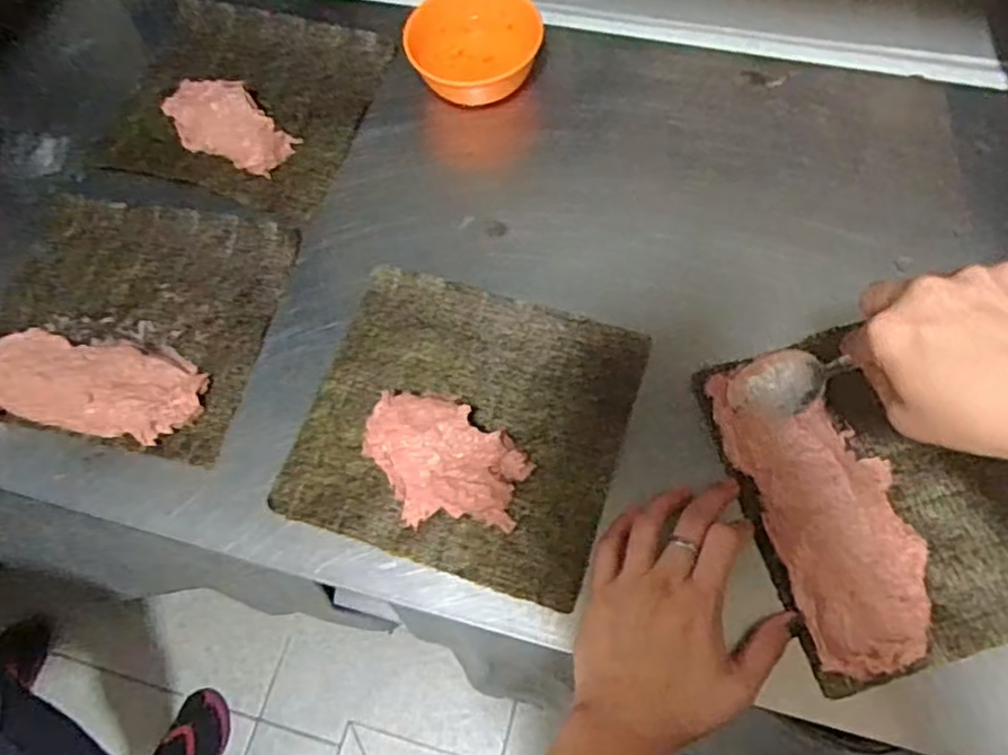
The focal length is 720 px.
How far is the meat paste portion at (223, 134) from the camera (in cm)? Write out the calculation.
Edge pixels: (179, 83), (270, 173)
Actual size: about 10.1 cm
Size in pixels = sqrt((270 - 179)^2 + (173 - 83)^2) = 128 px
Depth = focal length * actual size / size in pixels = 720 * 10.1 / 128 = 56.8 cm
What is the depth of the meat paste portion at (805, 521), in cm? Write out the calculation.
Edge pixels: (753, 367), (895, 674)
Actual size: about 20.1 cm
Size in pixels = sqrt((895 - 753)^2 + (674 - 367)^2) = 338 px
Depth = focal length * actual size / size in pixels = 720 * 20.1 / 338 = 42.8 cm
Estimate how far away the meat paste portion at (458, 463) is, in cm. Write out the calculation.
Edge pixels: (363, 455), (527, 455)
Actual size: about 10.1 cm
Size in pixels = 527 - 363 = 164 px
Depth = focal length * actual size / size in pixels = 720 * 10.1 / 164 = 44.3 cm
